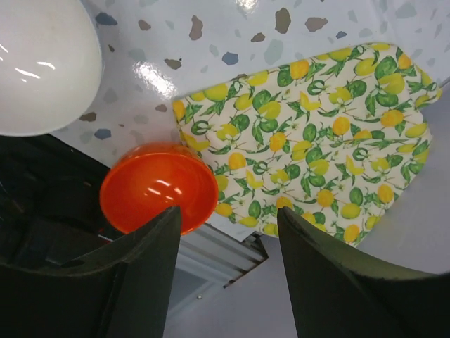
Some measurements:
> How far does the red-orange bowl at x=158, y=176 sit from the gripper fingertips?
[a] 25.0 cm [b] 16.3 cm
b
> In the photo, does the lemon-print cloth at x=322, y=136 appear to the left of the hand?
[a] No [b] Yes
a
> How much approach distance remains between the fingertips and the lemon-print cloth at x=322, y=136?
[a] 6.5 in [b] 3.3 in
a
